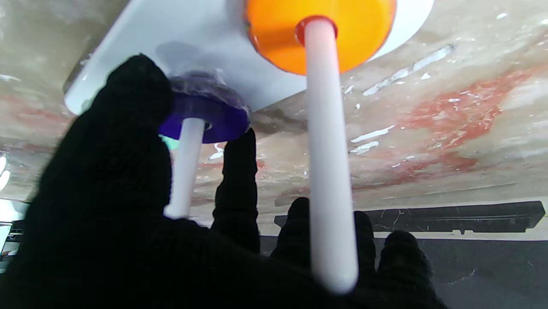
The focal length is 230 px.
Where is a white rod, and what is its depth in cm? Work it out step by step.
Position in the image: (334, 252)
Opposite edges: (309, 157), (347, 154)
Apparent span = sqrt((347 - 309)**2 + (157 - 154)**2) = 38 px
Real span ~ 1.0 cm
Distance = focal length * real span / apparent span = 230 * 1.0 / 38 = 6.1 cm
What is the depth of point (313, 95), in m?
0.070
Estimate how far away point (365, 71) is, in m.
0.138
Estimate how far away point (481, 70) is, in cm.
13.6
